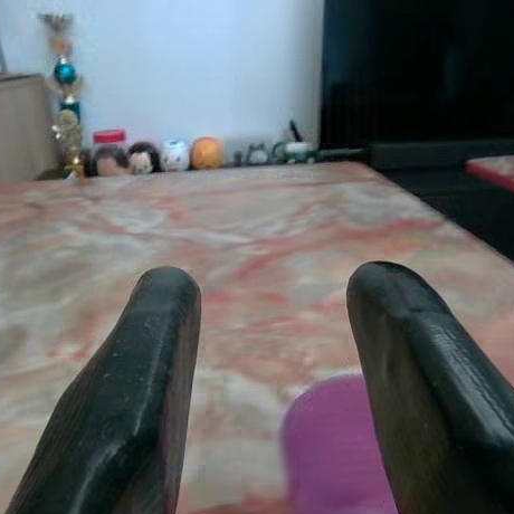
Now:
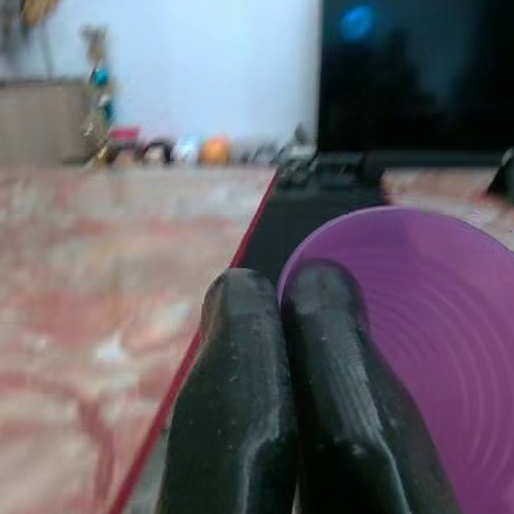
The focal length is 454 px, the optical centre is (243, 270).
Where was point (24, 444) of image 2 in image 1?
out of view
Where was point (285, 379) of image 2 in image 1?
on the gripper
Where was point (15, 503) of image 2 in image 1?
out of view
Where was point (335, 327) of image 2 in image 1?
on the gripper
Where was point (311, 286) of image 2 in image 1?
on the gripper
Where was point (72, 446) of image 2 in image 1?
out of view
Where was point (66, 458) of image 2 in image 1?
out of view
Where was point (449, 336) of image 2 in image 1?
out of view
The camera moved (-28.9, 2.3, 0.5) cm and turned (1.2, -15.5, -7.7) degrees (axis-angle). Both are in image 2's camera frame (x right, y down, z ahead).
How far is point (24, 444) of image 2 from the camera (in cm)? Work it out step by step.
Same point in image 1: out of view, so can't triangulate
Depth by eye ≈ 26.5 cm
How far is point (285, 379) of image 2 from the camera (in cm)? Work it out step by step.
Same point in image 1: it moves with the camera, so can't triangulate
Depth by eye ≈ 6.4 cm
